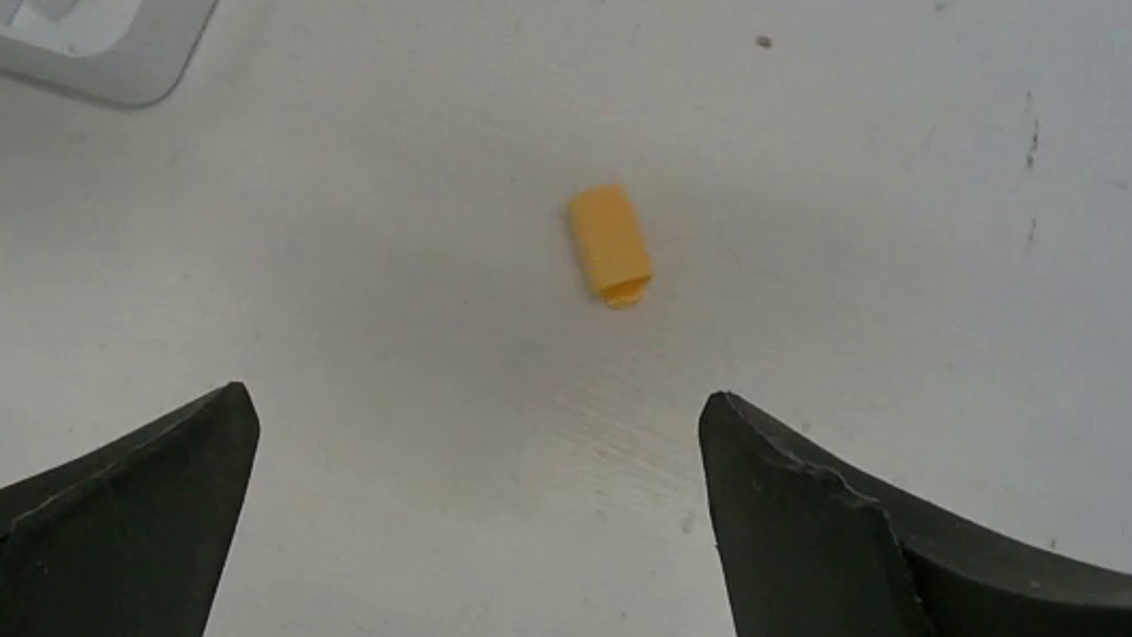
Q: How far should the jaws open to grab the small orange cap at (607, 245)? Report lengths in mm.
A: 26 mm
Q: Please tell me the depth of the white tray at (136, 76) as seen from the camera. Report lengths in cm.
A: 34 cm
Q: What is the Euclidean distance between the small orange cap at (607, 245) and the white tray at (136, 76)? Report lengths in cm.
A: 21 cm
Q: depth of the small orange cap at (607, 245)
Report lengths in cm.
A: 31 cm
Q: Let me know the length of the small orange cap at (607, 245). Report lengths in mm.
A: 47 mm
